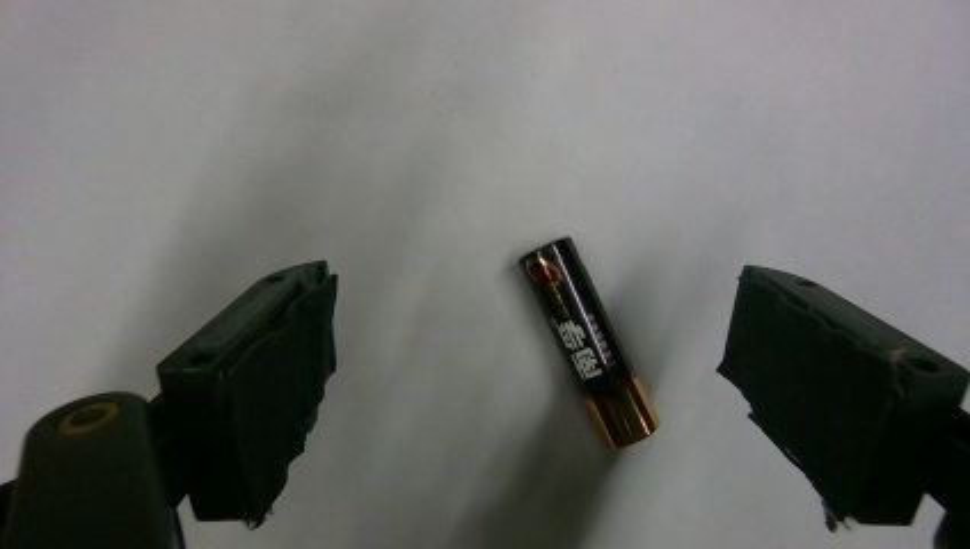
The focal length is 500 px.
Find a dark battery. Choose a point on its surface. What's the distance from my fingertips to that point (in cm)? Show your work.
Where the fingertips would meet: pixel (527, 307), depth ~ 11.4 cm
Dark battery: pixel (611, 387), depth ~ 11.2 cm
Forward = object depth - fingertip depth = 11.2 - 11.4 = -0.2 cm
Right of the fingertips ~ 1.9 cm
Down from the fingertips ~ 1.8 cm
Straight-line distance = sqrt(forward**2 + right**2 + down**2) = sqrt((-0.2)**2 + 1.9**2 + 1.8**2) = 2.6 cm
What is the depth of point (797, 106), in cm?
12.8
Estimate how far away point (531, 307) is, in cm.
12.7
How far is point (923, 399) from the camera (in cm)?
6.0
